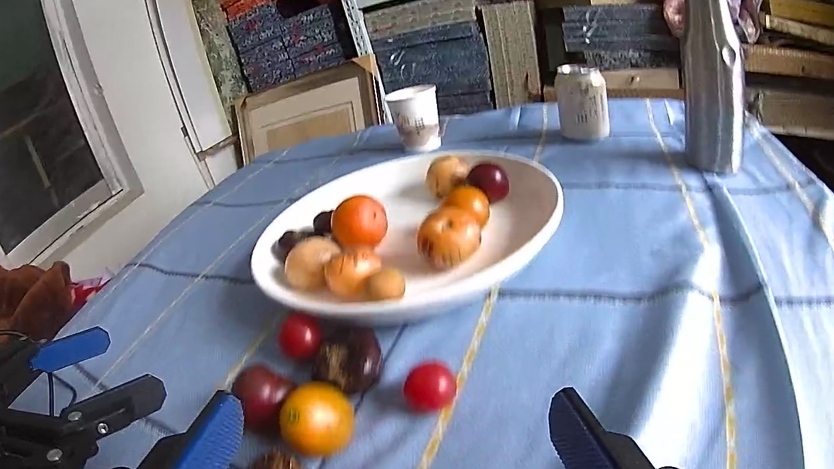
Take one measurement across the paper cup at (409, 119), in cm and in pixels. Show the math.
Physical size ≈ 6.0 cm
Opposite edges: (393, 121), (437, 117)
Size in the image = √((437 − 393)² + (121 − 117)²) = 44 px
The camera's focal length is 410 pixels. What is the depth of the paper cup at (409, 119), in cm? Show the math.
Depth = focal length × physical size ÷ size in the image = 410 × 6.0 ÷ 44 = 55.9 cm
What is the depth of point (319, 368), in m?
0.229
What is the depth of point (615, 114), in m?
0.490
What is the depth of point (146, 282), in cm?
43.7
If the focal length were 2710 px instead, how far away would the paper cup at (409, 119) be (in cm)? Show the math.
Depth = focal length × physical size ÷ size in the image = 2710 × 6.0 ÷ 44 = 369.5 cm
